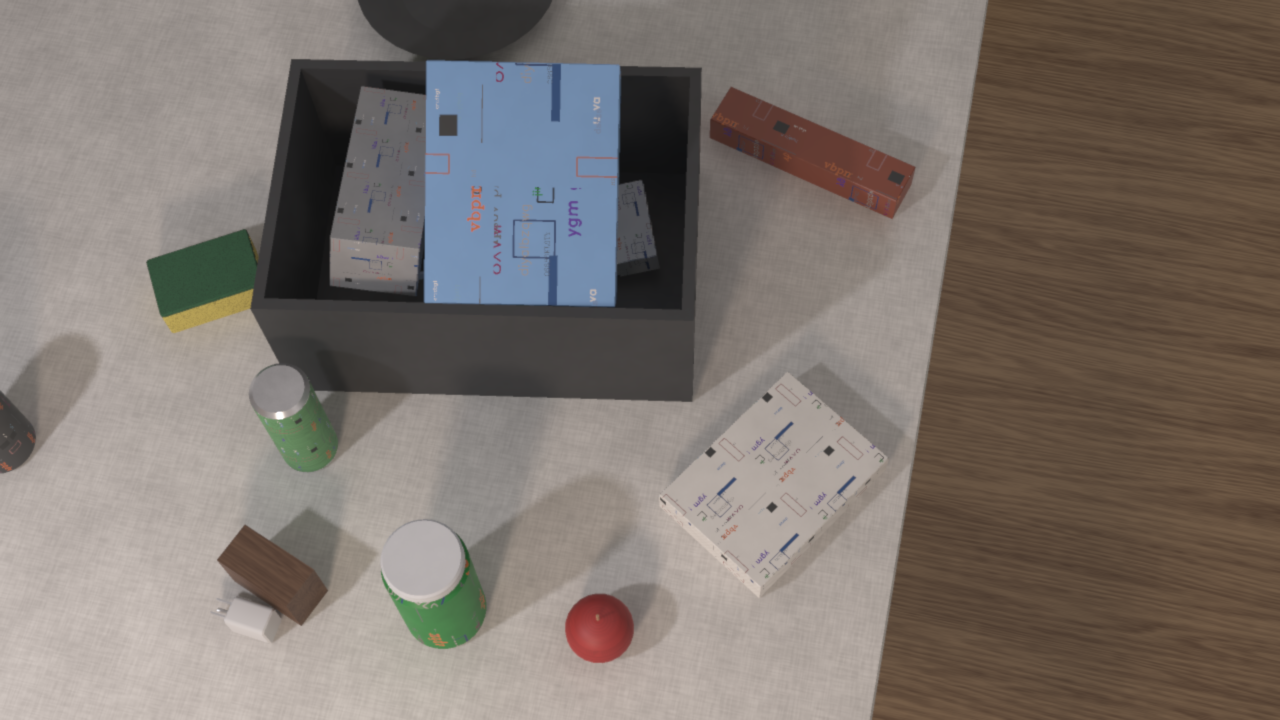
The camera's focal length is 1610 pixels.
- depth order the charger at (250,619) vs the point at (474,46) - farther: The point at (474,46)
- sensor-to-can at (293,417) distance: 1.38 m
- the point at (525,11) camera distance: 1.70 m
